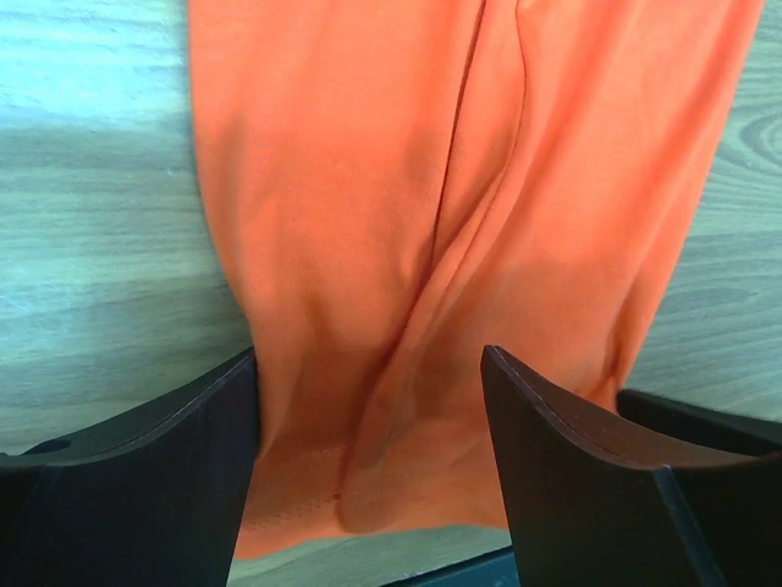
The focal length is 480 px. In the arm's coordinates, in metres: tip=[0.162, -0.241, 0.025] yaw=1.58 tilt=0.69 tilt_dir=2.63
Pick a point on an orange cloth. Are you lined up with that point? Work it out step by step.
Orange cloth: pixel (441, 177)
Where the gripper would land if lowered straight down: (364, 349)
Error right in the image ≈ 0.027 m
Error up in the image ≈ 0.054 m
Image right, in the arm's axes = (cos(yaw), sin(yaw)) = (cos(1.58), sin(1.58)) = (-0.009, 1.000)
Image up, in the arm's axes = (-sin(yaw), cos(yaw)) = (-1.000, -0.009)
Move = error right × image right + error up × image up = 0.027 × (-0.009, 1.000) + 0.054 × (-1.000, -0.009) = (-0.054, 0.027) m
New position = tip + move = (0.162, -0.241) + (-0.054, 0.027) = (0.108, -0.214) m
Distance to move = √((-0.054)² + 0.027²) = 0.060 m
Lined up (within 0.02 m)? 0.060 ≥ 0.02, so no
